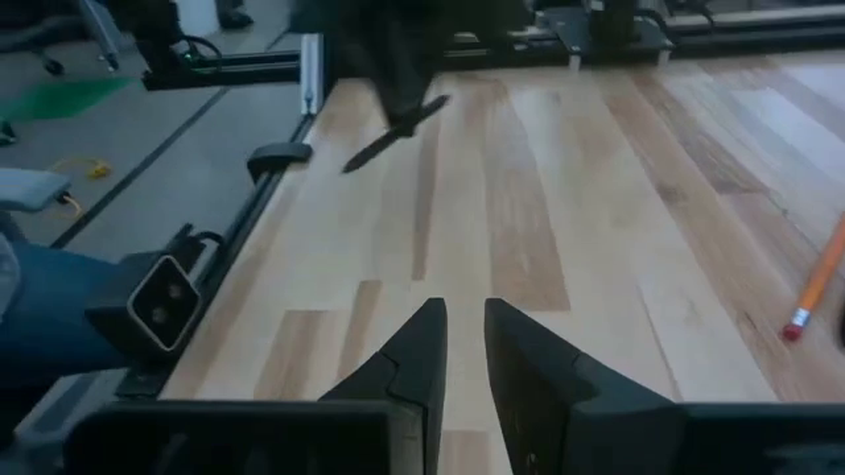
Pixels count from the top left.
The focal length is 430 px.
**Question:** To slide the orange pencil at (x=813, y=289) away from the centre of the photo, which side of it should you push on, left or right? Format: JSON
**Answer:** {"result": "left"}

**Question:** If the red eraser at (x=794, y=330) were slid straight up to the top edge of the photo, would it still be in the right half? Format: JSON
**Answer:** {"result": "yes"}

